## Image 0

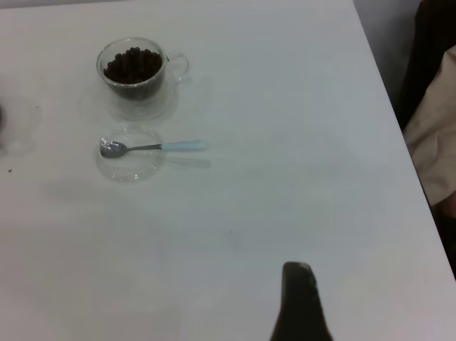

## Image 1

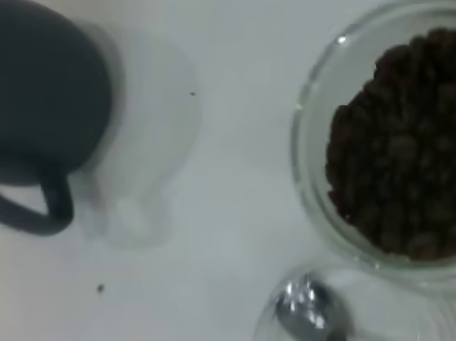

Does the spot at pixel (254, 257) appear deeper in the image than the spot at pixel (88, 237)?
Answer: no
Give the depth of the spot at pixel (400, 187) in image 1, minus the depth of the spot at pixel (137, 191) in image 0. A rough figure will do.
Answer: -30 centimeters
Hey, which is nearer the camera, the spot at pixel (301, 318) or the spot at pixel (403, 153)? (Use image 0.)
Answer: the spot at pixel (301, 318)
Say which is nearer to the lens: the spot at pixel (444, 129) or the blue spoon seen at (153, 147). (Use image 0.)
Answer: the blue spoon seen at (153, 147)
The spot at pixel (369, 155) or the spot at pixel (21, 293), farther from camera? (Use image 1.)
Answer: the spot at pixel (21, 293)
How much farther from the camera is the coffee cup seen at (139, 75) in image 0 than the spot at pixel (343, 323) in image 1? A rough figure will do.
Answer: 25 centimeters
